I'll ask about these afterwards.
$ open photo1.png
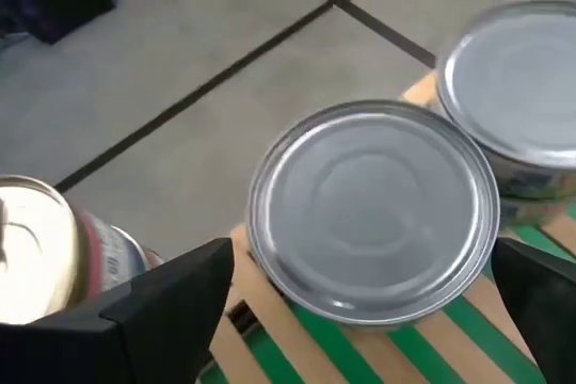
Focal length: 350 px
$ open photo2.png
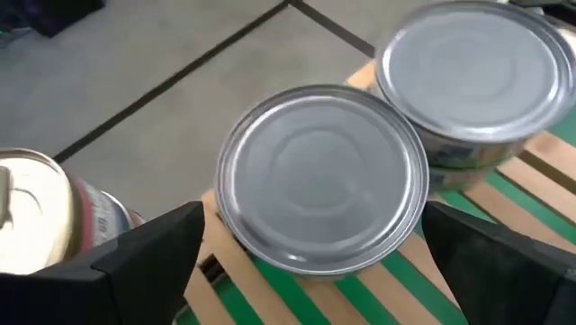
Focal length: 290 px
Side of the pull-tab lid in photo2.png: left.
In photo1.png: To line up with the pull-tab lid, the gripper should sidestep left.
